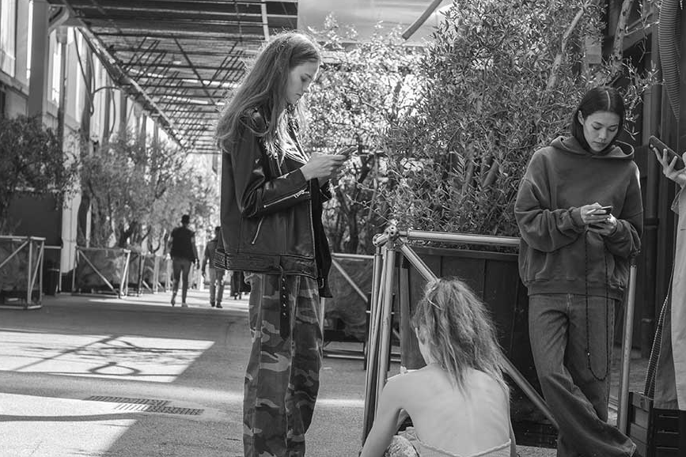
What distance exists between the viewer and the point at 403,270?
18.8 feet

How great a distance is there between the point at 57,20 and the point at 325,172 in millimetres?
25803

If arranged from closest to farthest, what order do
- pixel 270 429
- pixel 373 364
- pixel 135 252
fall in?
pixel 270 429, pixel 373 364, pixel 135 252

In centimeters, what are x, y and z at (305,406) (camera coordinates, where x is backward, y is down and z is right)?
(-512, 74, -15)

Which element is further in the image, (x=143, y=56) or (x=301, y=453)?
(x=143, y=56)

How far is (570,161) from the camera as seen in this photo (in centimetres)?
536

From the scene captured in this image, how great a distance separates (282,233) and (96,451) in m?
1.79

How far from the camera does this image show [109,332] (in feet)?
50.9

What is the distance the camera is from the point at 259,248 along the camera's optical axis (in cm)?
481

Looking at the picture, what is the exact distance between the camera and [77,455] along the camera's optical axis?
5837 millimetres

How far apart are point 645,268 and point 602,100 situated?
984 centimetres

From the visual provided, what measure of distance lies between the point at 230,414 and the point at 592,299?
10.8 ft

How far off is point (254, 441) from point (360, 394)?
4896 mm

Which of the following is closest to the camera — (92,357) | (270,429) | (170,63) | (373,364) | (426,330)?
(426,330)

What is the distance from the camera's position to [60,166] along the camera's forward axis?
2404 centimetres

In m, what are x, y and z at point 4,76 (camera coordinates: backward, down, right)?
(-26.74, -3.24, -7.21)

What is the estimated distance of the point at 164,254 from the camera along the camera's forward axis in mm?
40525

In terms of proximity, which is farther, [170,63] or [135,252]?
[170,63]

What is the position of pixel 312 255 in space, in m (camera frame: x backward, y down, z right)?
(-4.94, 0.11, -0.12)

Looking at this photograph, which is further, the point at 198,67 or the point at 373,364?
the point at 198,67

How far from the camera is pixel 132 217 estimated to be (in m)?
33.5

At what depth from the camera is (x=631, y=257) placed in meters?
5.42

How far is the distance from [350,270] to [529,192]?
8198 mm
